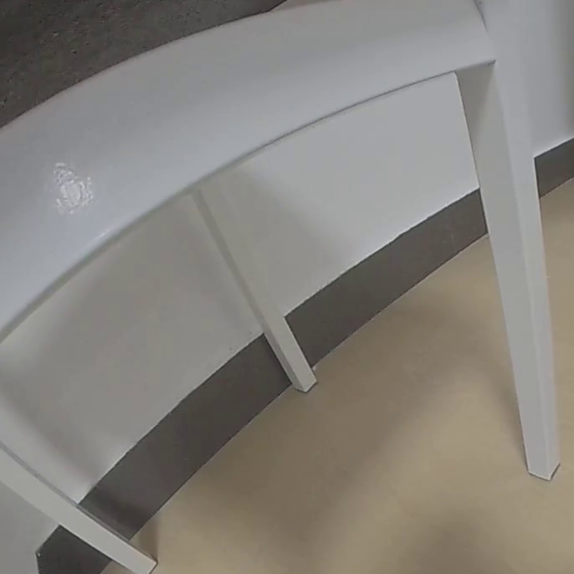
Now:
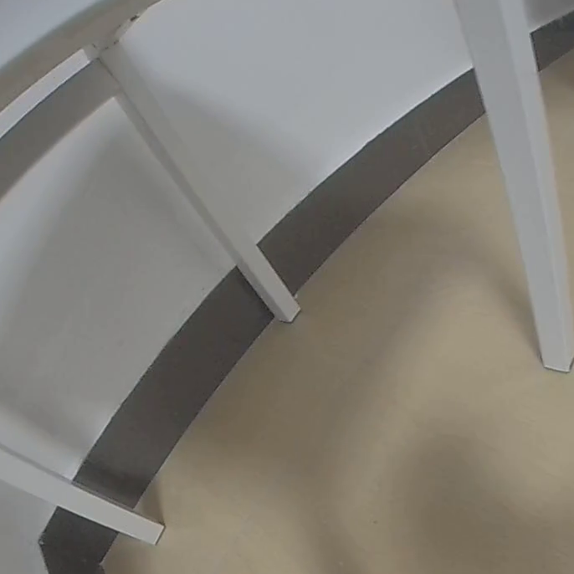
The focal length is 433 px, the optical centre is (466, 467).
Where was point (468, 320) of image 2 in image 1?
[467, 418]
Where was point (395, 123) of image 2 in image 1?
[428, 217]
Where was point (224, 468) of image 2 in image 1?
[222, 519]
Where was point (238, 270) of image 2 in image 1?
[265, 337]
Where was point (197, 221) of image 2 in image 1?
[234, 286]
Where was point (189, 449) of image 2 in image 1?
[192, 494]
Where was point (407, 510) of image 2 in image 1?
out of view
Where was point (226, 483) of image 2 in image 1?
[221, 533]
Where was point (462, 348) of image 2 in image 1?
[456, 443]
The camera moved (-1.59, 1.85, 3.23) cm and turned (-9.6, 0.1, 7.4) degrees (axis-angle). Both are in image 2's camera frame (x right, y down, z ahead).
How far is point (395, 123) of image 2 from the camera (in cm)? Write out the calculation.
Match in image 1: (428, 217)
Lens distortion: too large to triangulate
Estimated depth ≈ 55.7 cm
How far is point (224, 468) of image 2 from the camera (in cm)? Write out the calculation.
Match in image 1: (222, 519)
Lens distortion: too large to triangulate
Estimated depth ≈ 45.7 cm
